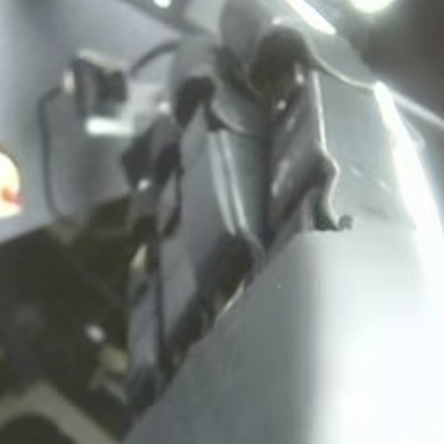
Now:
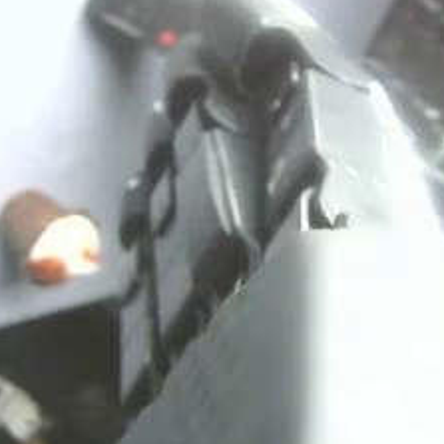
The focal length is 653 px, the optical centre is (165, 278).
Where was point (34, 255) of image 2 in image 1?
out of view
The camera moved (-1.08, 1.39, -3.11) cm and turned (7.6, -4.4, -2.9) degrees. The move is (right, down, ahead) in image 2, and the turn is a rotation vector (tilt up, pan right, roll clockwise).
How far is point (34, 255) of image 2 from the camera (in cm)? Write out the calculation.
In image 1: out of view, so can't triangulate
Depth ~ 37.1 cm
